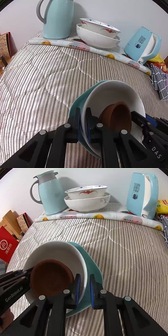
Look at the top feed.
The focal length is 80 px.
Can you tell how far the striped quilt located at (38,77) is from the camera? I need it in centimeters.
17.9
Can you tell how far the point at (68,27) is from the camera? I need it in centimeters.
26.6
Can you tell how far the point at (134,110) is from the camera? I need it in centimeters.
12.6
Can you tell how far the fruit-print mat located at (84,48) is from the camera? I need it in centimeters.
26.2
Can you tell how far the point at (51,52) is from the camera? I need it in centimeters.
23.9
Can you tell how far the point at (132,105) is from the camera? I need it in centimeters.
13.0
